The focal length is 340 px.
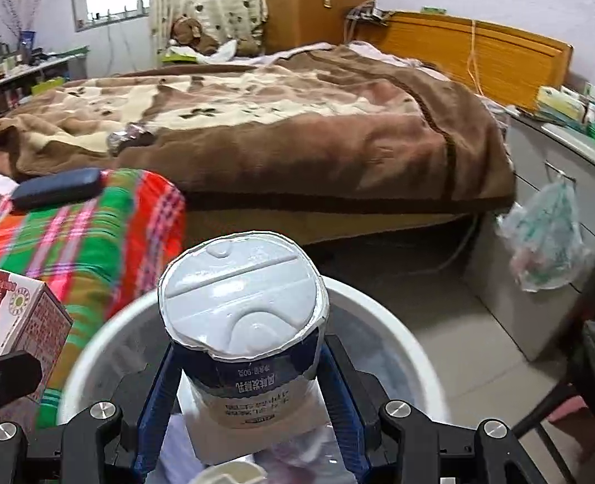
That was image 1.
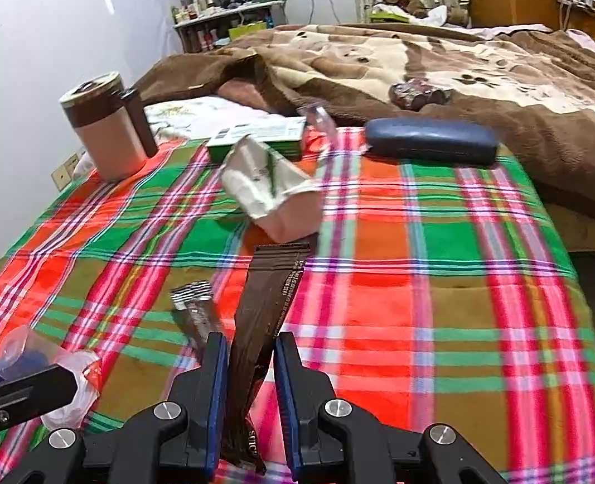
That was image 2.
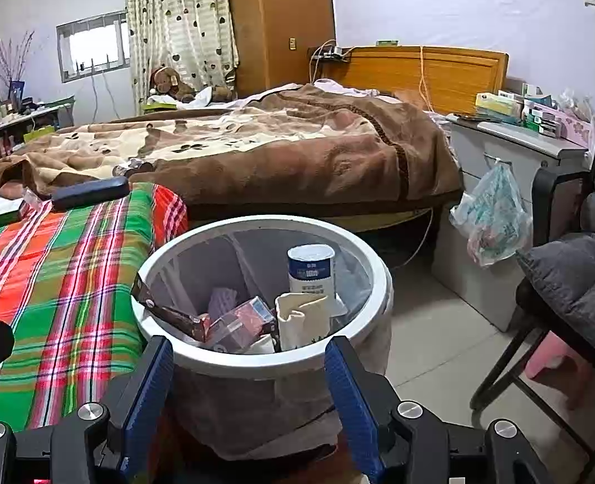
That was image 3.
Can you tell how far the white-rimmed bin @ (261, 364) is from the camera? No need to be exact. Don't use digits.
two hundred sixteen millimetres
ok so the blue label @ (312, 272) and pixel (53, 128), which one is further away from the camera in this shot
pixel (53, 128)
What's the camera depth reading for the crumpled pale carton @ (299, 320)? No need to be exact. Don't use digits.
two hundred eighty-five millimetres
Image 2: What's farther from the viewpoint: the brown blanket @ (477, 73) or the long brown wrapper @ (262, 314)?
the brown blanket
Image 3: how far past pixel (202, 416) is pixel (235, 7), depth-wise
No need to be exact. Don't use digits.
one thousand nine hundred seventy-seven millimetres
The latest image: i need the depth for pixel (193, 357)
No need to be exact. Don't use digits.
two hundred nineteen millimetres
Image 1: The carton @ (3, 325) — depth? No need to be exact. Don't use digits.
one hundred one millimetres
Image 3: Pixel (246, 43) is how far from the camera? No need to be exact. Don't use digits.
two thousand two hundred sixty-eight millimetres
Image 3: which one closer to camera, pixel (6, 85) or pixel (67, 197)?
pixel (67, 197)
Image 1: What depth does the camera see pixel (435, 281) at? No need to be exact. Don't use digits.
one thousand fifteen millimetres
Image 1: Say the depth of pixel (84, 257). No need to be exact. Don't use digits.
two hundred eighty millimetres
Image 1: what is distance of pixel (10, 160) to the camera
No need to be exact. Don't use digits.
six hundred forty-eight millimetres
